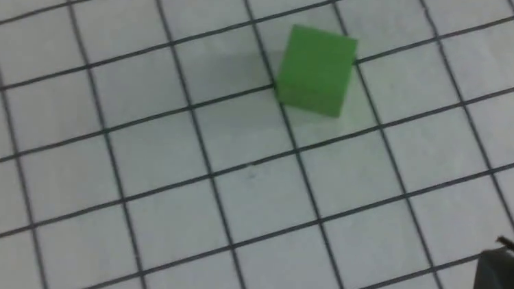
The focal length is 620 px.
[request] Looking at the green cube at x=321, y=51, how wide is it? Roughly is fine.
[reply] 3 centimetres
